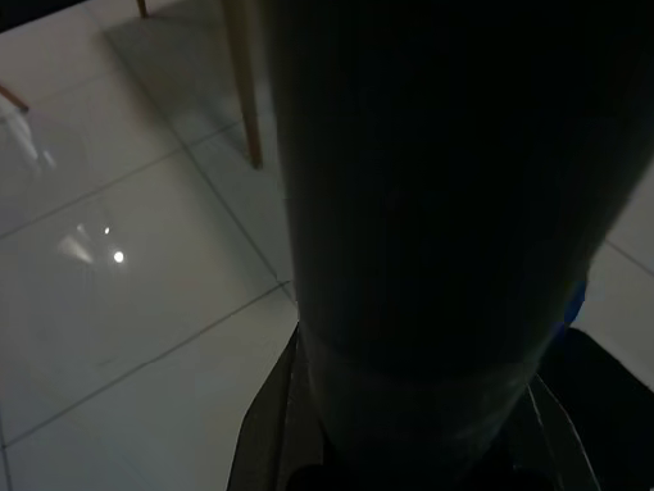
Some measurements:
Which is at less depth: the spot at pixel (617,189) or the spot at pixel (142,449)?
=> The spot at pixel (617,189)
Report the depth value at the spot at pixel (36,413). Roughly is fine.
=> 91 cm
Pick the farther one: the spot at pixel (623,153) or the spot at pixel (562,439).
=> The spot at pixel (562,439)
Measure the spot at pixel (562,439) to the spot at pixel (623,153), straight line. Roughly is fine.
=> 4 cm
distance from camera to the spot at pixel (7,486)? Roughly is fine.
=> 85 cm
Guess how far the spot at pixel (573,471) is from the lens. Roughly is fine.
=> 6 cm
